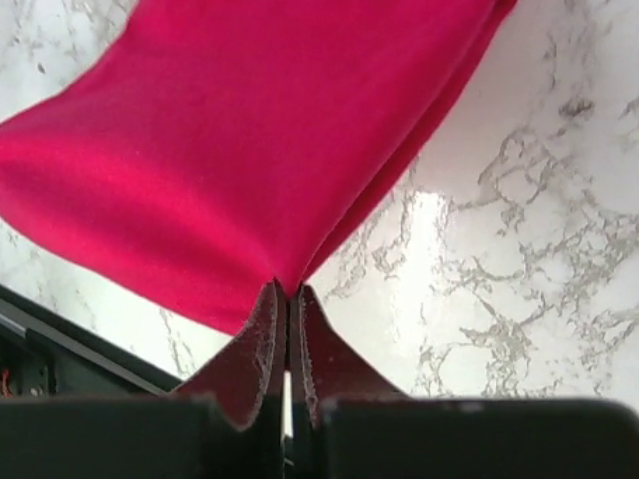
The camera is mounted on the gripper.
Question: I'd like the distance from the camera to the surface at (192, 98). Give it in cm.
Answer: roughly 24.8 centimeters

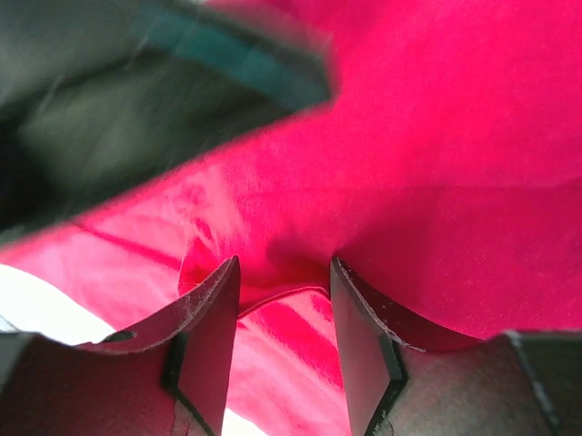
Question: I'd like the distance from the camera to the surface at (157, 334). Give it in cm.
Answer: roughly 7.5 centimeters

